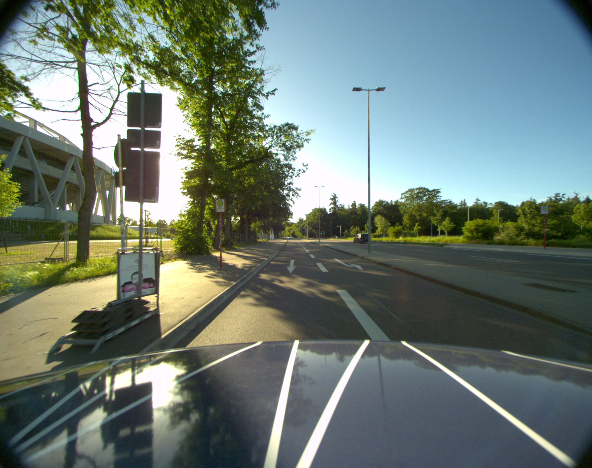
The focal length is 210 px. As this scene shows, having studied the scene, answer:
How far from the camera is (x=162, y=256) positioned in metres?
13.7

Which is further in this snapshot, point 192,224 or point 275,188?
point 275,188

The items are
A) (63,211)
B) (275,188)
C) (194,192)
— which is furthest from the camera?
(63,211)

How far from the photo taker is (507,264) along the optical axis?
10.0 m

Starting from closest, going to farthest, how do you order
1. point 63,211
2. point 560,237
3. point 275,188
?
point 560,237 < point 275,188 < point 63,211

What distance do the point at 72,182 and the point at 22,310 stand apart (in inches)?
3141

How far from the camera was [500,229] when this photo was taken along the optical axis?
78.6 ft

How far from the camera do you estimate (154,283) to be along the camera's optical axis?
4.34 meters

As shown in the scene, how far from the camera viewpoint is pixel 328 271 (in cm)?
962

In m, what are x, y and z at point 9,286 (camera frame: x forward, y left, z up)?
(5.66, 7.83, -1.35)

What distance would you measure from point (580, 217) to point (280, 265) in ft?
157

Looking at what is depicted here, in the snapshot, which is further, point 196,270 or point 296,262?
point 296,262

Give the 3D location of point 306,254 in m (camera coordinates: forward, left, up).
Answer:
(17.92, -0.83, -1.58)

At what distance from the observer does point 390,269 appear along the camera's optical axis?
9.19m

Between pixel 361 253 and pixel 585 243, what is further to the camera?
pixel 585 243

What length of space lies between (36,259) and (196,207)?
889cm

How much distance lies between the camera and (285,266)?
11565 millimetres

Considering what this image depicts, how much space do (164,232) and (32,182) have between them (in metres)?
61.1

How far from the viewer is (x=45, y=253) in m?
15.6

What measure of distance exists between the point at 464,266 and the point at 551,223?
19241mm

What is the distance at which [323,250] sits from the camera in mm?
22590

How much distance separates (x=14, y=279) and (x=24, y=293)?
0.98 m

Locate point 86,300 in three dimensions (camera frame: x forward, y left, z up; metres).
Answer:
(5.10, 5.16, -1.56)
